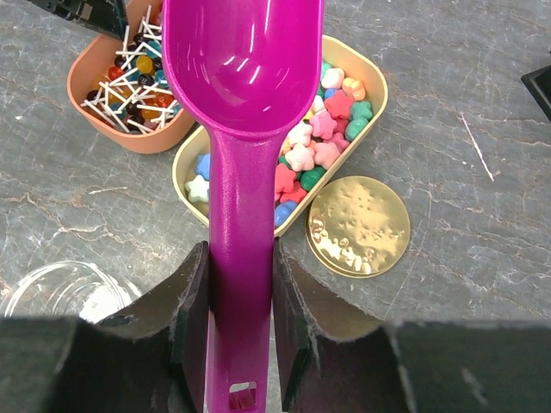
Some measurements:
**Question:** Find the depth of pixel <411, 282>. Roughly is fine.
**Answer:** 31 centimetres

**Question:** How far into the scene is pixel <468, 192>, counting from the camera? Roughly is fine.
**Answer:** 33 centimetres

**Question:** How far does the camera sit from pixel <257, 140>? Roughly is fine.
**Answer:** 13 centimetres

**Question:** How distant is pixel <322, 84> from pixel <428, 291>? Roughly is fine.
**Answer:** 19 centimetres

**Question:** How far is it from pixel <411, 282> over to pixel <257, 140>? Roughly is fine.
**Answer:** 23 centimetres

**Question:** In the actual world, pixel <419, 251> is how far from pixel <60, 123>? Roughly is fine.
**Answer:** 34 centimetres

**Question:** Pixel <428, 291> closer than 52 centimetres to the lens? Reply YES or NO.
**Answer:** YES

